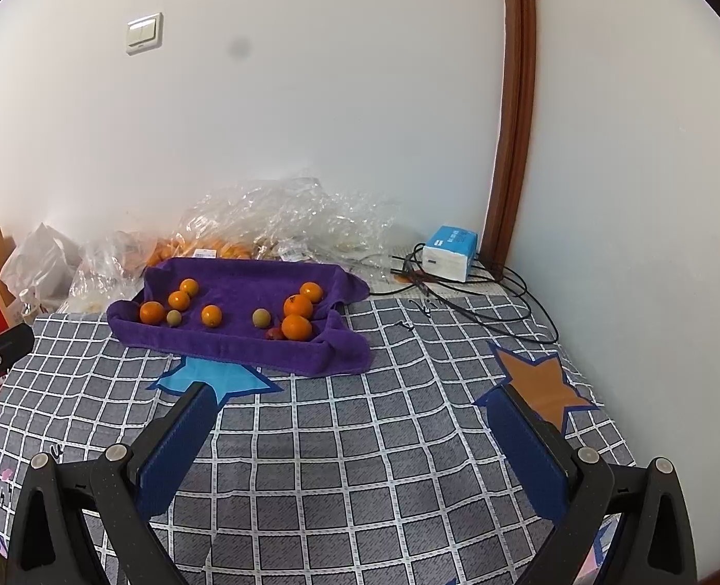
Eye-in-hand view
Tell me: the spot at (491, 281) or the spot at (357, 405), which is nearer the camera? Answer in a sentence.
The spot at (357, 405) is closest.
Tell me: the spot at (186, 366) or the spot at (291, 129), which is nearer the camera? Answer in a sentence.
The spot at (186, 366) is closest.
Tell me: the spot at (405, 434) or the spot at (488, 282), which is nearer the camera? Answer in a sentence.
The spot at (405, 434) is closest.
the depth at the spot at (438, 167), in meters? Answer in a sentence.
The depth is 0.647 m.
